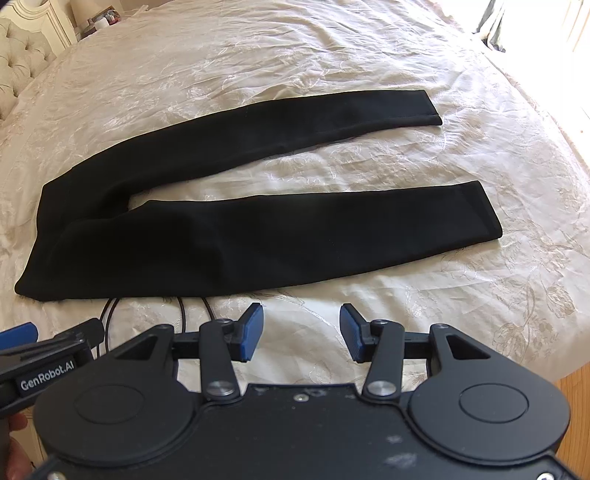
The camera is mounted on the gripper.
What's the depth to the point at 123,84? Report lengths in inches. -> 19.5
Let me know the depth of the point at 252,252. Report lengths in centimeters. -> 28.9
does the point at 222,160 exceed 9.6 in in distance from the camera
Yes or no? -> Yes
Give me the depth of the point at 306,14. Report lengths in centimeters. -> 54.3
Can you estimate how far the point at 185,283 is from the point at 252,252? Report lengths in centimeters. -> 8.2
